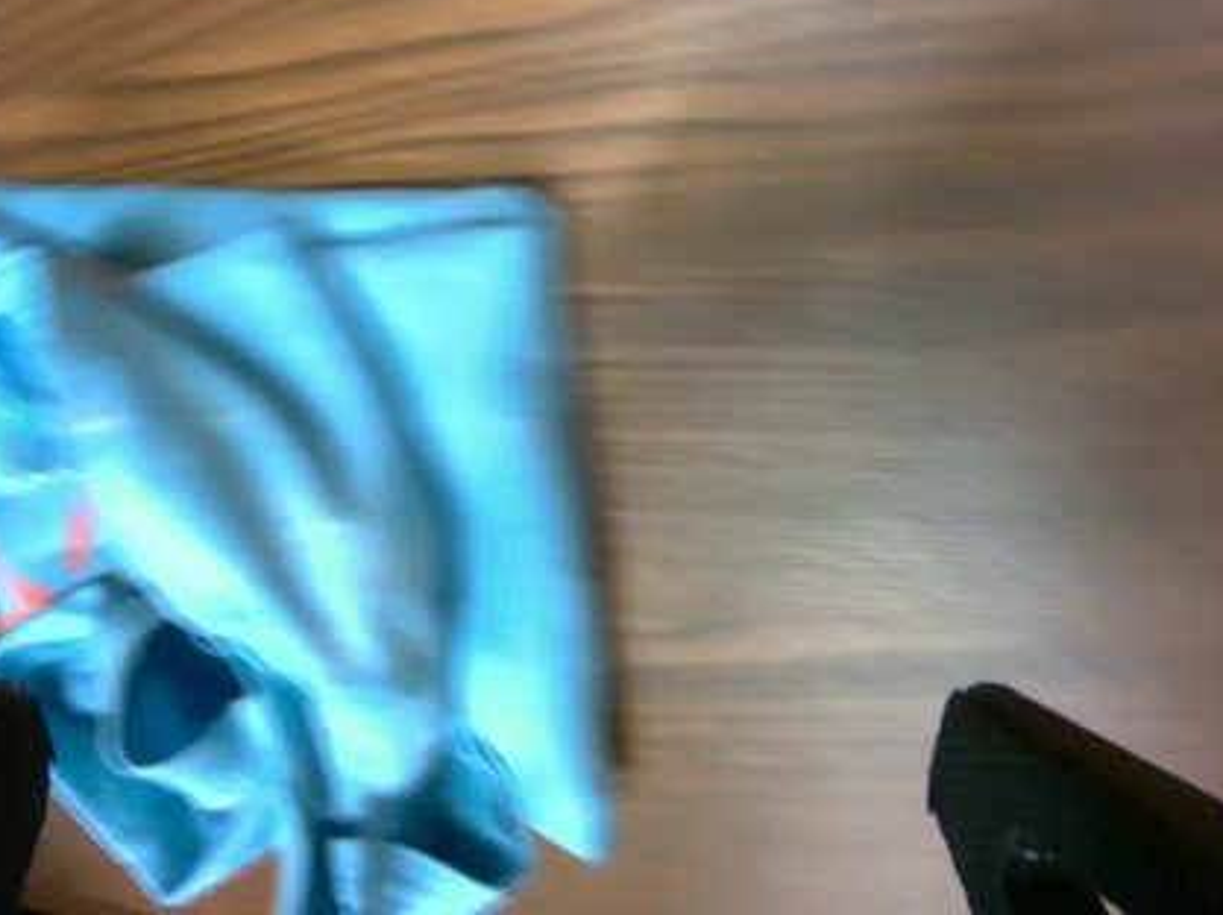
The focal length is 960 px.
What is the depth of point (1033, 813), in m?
0.079
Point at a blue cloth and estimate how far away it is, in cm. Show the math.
Position in the image: (241, 376)
Endpoints: (258, 195), (258, 854)
Size in pixels = 854 - 195 = 659 px
Physical size ≈ 17.3 cm
Distance from the camera = focal length × physical size / size in pixels = 960 × 17.3 / 659 = 25.2 cm
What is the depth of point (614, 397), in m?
0.230
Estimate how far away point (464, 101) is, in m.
0.215
